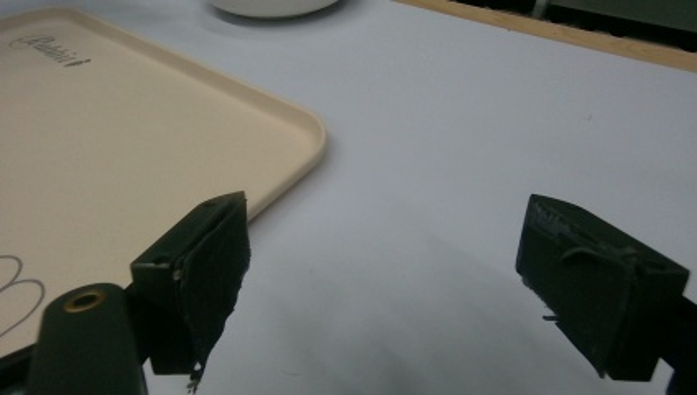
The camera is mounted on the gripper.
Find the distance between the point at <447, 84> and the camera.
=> 10.7 inches
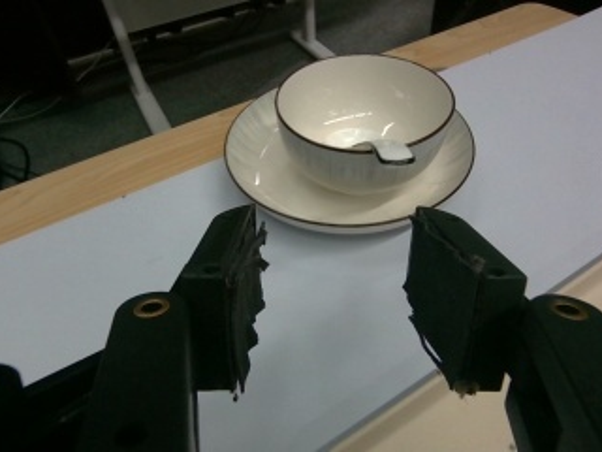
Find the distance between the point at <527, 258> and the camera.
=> 10.3 inches
